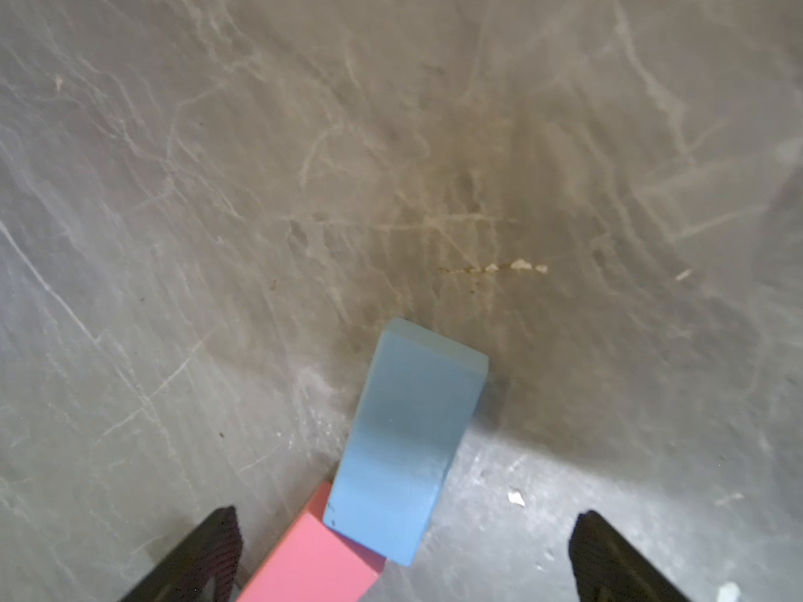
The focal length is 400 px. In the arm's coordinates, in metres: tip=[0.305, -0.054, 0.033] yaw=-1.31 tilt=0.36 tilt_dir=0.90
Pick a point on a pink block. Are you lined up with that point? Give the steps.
Pink block: pixel (299, 597)
Going straight down, the gripper lands at: (408, 494)
Error right in the image ≈ -0.036 m
Error up in the image ≈ -0.041 m
Image right, in the arm's axes = (cos(yaw), sin(yaw)) = (cos(-1.31), sin(-1.31)) = (0.258, -0.966)
Image up, in the arm's axes = (-sin(yaw), cos(yaw)) = (0.966, 0.258)
Move = error right · image right + error up · image up = -0.036 · (0.258, -0.966) + (-0.041) · (0.966, 0.258) = (-0.049, 0.024) m
New position = tip + move = (0.305, -0.054) + (-0.049, 0.024) = (0.256, -0.030) m
Length of the move = √((-0.049)² + 0.024²) = 0.055 m
Lined up (within 0.02 m)? 0.055 ≥ 0.02, so no
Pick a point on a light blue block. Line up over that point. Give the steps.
Light blue block: pixel (407, 438)
Going straight down, the gripper lands at: (408, 494)
Error right in the image ≈ 0.000 m
Error up in the image ≈ 0.016 m
Image right, in the arm's axes = (cos(yaw), sin(yaw)) = (cos(-1.31), sin(-1.31)) = (0.258, -0.966)
Image up, in the arm's axes = (-sin(yaw), cos(yaw)) = (0.966, 0.258)
Move = error right · image right + error up · image up = 0.000 · (0.258, -0.966) + 0.016 · (0.966, 0.258) = (0.015, 0.004) m
New position = tip + move = (0.305, -0.054) + (0.015, 0.004) = (0.320, -0.050) m
Length of the move = √(0.015² + 0.004²) = 0.016 m
Lined up before the move (within 0.02 m)? 0.016 < 0.02, so yes
